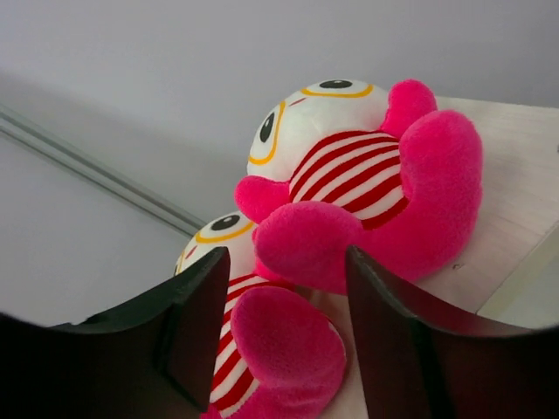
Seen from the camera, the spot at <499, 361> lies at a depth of 0.045 m.
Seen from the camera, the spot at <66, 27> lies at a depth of 0.376 m.
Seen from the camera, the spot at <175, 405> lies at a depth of 0.081 m.
